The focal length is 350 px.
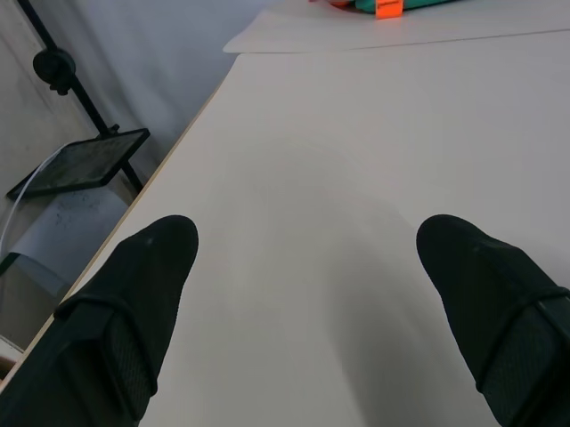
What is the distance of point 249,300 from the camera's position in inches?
6.29

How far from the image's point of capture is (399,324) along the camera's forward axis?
135mm

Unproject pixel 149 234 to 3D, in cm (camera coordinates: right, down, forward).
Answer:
(-3.1, 0.5, 8.1)

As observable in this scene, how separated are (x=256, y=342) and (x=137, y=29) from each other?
959mm

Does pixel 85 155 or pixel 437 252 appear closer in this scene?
pixel 437 252

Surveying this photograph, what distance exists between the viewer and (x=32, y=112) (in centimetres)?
83.9

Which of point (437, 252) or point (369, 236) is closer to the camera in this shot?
point (437, 252)

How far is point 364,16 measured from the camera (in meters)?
0.48

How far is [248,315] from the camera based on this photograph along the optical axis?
0.15 meters

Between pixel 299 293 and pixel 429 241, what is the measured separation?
72 millimetres

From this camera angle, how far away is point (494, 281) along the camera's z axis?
6.9 cm

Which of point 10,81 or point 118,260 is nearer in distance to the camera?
point 118,260

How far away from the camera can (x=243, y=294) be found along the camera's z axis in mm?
163

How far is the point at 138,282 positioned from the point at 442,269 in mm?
74

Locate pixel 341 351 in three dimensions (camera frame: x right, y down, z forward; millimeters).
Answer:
(21, 52, 133)

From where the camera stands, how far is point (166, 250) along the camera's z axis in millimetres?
83

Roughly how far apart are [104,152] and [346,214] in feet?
2.73

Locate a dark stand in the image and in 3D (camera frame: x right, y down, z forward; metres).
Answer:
[81,164], at (-0.489, -0.122, 0.836)
